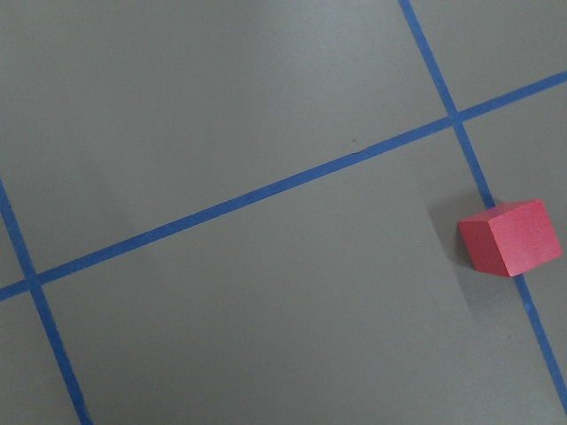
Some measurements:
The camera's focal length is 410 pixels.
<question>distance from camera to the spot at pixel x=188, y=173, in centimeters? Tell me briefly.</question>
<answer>Estimated at 36.2 cm.</answer>
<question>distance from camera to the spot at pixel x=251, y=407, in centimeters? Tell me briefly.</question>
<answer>Estimated at 35.8 cm.</answer>
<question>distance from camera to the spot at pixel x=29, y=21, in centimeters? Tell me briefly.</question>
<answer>Estimated at 35.8 cm.</answer>
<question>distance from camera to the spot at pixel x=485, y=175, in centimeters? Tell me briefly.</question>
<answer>Estimated at 38.1 cm.</answer>
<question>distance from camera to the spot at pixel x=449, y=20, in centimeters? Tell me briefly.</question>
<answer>Estimated at 38.5 cm.</answer>
